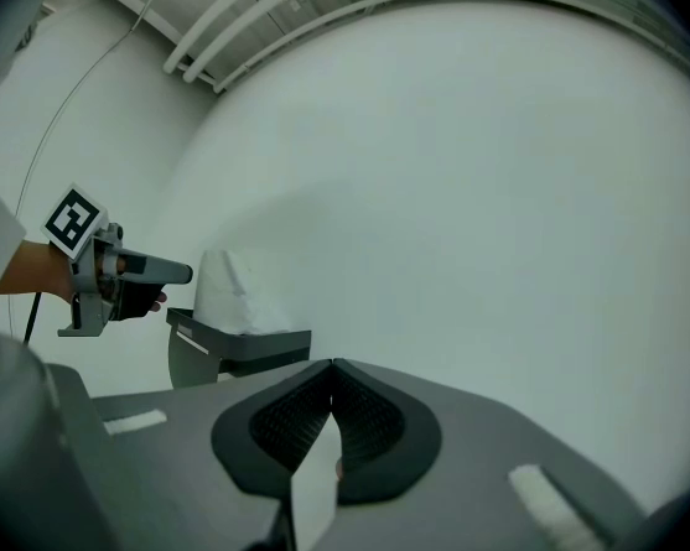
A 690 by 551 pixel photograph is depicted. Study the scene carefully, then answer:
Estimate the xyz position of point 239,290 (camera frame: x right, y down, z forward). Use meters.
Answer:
(-0.142, 0.021, 0.232)

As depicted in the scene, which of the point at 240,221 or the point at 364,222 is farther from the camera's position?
the point at 240,221

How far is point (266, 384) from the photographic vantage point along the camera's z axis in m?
0.073

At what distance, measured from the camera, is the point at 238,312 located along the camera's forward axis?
22.5cm

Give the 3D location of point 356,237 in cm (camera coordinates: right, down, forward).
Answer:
(1.5, -5.0, 23.9)

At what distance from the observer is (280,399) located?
0.065 meters

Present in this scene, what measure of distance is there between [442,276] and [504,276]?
0.067 m

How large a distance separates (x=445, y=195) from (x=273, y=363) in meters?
0.326

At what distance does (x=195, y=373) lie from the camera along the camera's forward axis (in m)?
0.161

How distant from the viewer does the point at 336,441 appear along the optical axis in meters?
0.195

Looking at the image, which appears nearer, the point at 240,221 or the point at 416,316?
the point at 416,316

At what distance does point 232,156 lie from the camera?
45.1 cm

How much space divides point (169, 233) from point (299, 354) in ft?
2.462

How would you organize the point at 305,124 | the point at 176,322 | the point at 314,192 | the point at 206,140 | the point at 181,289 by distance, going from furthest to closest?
the point at 206,140
the point at 181,289
the point at 305,124
the point at 314,192
the point at 176,322

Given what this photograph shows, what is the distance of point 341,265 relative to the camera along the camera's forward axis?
240 mm

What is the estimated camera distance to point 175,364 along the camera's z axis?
18.4 centimetres

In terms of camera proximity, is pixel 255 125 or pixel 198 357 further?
pixel 255 125

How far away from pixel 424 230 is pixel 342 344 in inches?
6.58

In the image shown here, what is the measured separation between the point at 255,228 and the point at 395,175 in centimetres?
25.6

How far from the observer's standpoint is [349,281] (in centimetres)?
23.2

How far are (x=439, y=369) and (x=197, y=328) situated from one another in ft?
0.858

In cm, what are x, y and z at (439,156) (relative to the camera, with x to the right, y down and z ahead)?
(12.9, -16.0, 21.4)

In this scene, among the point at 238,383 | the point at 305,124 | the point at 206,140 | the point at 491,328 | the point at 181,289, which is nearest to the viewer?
the point at 238,383
